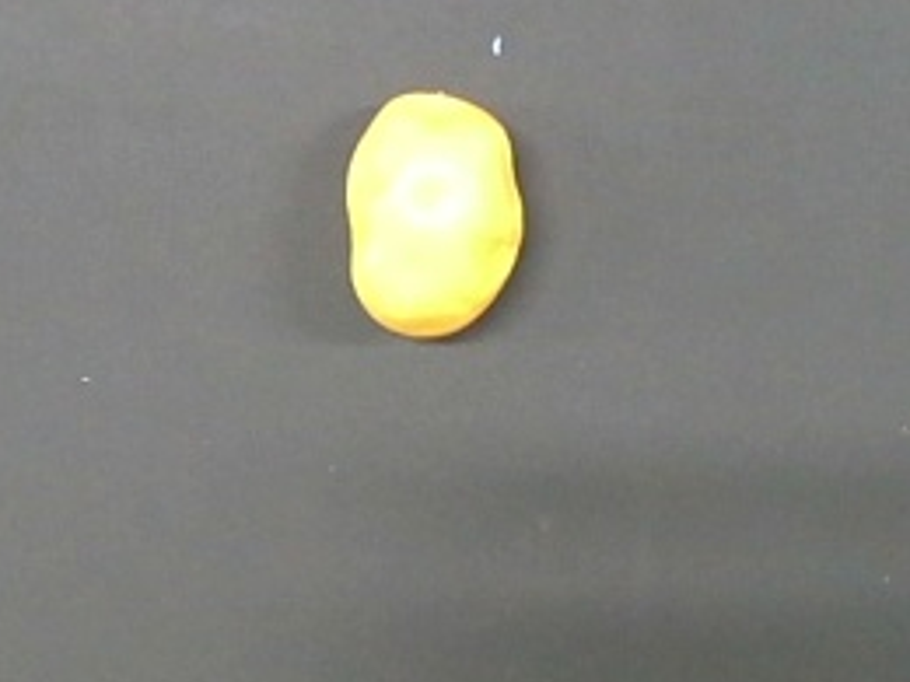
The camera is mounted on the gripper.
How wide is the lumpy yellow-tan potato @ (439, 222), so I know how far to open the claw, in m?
0.065 m
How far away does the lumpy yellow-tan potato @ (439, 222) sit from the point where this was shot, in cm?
50.7 cm
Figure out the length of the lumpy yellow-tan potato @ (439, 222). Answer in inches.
3.7 in
